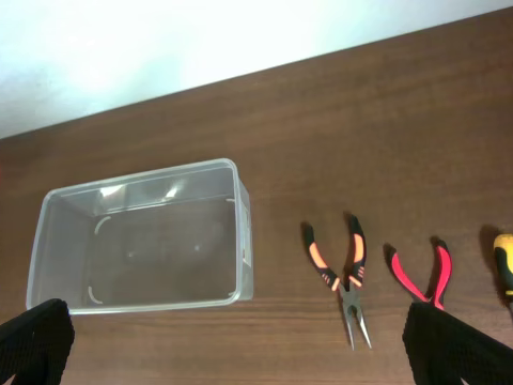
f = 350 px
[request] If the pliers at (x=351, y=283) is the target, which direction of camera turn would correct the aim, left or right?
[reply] Right
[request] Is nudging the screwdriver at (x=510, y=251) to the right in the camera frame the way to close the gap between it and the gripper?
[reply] No
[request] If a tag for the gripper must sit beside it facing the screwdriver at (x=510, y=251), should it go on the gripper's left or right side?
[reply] Right
